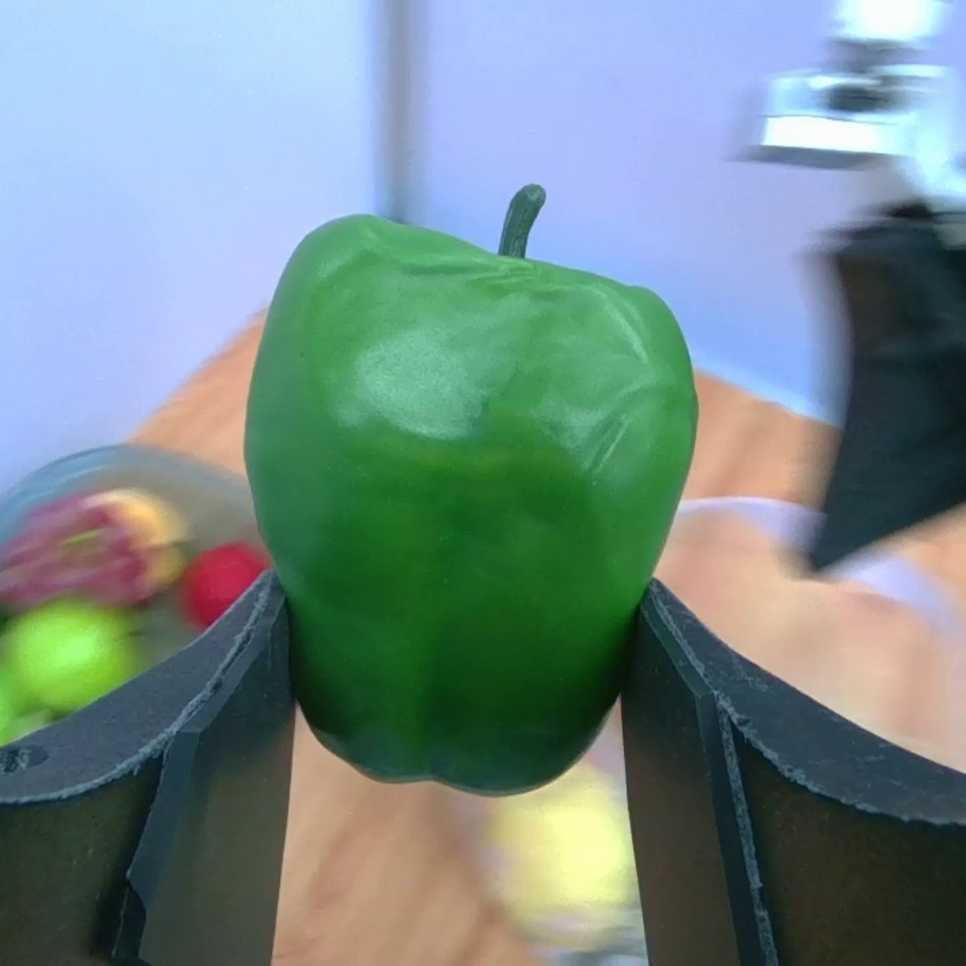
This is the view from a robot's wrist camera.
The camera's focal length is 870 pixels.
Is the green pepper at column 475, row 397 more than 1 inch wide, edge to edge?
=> yep
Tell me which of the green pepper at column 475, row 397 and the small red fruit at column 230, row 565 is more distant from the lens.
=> The small red fruit is the more distant one.
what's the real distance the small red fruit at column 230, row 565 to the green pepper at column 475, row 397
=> Roughly 20.2 inches in a straight line.
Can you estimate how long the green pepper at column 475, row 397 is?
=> Best guess, 3.3 inches.
